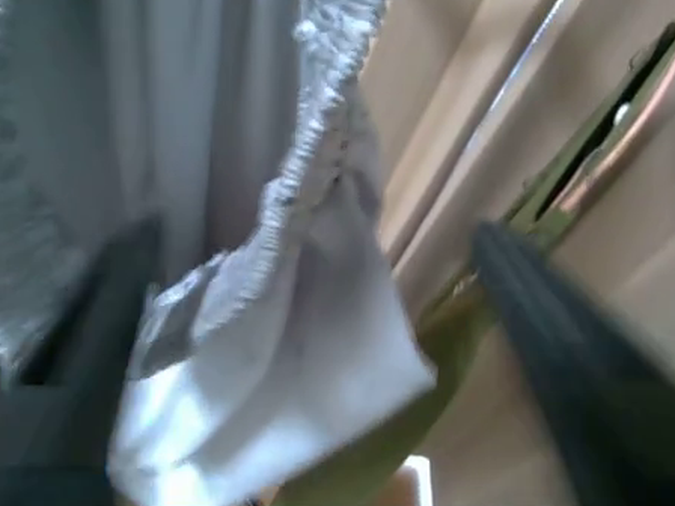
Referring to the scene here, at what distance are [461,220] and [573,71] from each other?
0.25 metres

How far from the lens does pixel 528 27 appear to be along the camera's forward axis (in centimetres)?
55.1

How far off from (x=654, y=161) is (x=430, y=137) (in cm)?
28.3

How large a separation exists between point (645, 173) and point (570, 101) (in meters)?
0.10

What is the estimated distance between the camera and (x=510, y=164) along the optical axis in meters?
0.63

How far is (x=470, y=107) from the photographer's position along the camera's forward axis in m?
0.66

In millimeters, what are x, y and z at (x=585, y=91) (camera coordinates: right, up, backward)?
(252, 166, -533)

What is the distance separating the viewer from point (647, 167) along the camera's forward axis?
0.53 metres

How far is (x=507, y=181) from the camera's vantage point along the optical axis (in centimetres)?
64.1

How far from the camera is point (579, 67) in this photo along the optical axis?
0.53m

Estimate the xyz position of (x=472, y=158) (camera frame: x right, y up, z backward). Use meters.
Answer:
(0.177, 0.126, -0.680)

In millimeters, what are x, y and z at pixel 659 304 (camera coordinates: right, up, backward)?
(357, -58, -592)

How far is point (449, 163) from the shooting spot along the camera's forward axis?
0.72 meters

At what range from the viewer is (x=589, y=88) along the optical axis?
529 millimetres

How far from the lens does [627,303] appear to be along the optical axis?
0.61m

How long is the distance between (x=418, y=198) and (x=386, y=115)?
0.450 feet

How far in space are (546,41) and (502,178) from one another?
0.543 feet

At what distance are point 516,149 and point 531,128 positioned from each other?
0.105 feet
